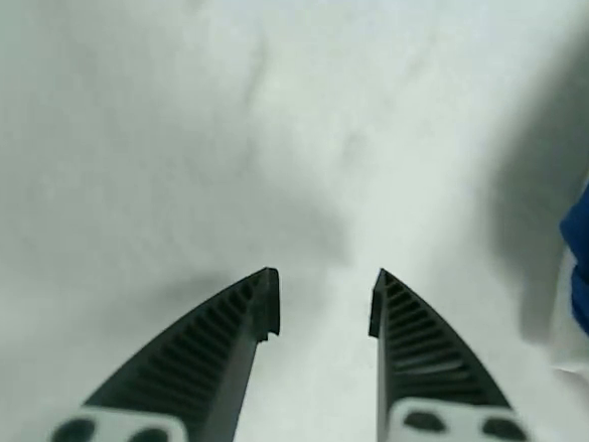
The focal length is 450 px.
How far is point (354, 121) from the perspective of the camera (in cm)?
13.8

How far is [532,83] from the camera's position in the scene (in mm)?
146

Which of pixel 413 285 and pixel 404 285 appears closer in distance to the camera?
pixel 404 285

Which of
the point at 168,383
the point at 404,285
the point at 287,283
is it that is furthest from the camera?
the point at 287,283

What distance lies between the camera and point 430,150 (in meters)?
0.14

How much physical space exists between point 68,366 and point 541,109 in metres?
0.16

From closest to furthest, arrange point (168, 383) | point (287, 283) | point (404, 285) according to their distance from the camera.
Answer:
point (168, 383)
point (404, 285)
point (287, 283)

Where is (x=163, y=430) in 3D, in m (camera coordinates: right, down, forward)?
(-0.021, 0.033, 0.073)

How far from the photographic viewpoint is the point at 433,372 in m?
0.09

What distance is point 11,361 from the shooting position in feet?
0.41

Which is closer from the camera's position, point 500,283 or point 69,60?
point 69,60

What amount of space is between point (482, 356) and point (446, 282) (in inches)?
1.09

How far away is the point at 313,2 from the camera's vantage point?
0.441 ft

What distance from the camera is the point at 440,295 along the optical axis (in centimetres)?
14.4

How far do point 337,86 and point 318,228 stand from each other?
4.3 cm

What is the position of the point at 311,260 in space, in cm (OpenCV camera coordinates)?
(0.5, 1.2, 13.7)

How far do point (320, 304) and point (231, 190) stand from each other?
0.144ft

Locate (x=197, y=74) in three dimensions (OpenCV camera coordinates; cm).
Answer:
(-2.8, -4.2, 13.0)

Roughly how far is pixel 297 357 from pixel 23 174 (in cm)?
9.2

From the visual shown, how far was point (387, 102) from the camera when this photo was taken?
139 mm

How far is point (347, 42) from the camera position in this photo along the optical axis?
0.448 ft

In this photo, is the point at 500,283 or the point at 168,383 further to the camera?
the point at 500,283

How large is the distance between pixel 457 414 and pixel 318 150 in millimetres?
83
